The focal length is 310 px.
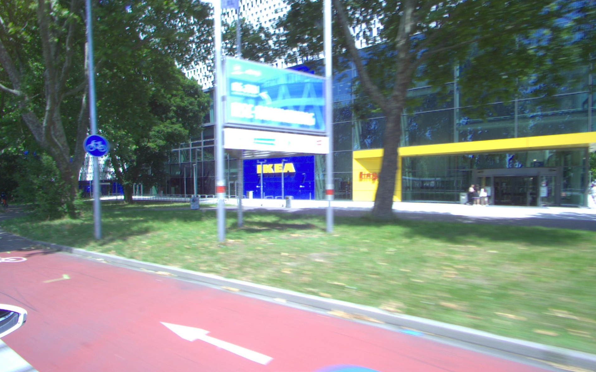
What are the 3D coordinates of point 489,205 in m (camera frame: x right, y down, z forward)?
(15.88, 1.57, 25.43)

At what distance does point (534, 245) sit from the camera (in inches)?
275

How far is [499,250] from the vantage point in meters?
6.45

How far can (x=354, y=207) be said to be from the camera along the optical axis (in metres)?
25.6

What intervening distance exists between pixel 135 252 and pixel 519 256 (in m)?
7.76

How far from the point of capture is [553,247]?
6497 mm

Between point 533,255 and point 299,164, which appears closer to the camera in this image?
point 533,255

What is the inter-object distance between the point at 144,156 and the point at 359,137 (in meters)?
33.4

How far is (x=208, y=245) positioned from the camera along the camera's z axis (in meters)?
7.04

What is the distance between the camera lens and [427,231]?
899cm

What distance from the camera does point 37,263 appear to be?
21.6 feet

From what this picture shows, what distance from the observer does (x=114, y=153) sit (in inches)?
1012

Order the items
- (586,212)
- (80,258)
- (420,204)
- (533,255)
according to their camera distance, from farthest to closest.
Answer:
1. (420,204)
2. (586,212)
3. (80,258)
4. (533,255)

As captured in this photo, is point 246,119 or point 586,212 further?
point 586,212

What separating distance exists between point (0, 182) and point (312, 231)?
64683mm

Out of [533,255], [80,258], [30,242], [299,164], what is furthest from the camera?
[299,164]

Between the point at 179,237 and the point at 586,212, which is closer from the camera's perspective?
the point at 179,237

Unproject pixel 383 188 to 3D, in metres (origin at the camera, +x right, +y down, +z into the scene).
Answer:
(3.28, 0.10, 11.79)

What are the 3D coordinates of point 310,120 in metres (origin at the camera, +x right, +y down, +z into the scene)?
(0.34, -1.75, 8.57)

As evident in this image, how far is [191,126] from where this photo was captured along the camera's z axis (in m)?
34.1

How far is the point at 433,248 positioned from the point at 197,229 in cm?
678

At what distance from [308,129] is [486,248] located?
5.10 meters

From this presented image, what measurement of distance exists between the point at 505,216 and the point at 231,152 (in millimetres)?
17765
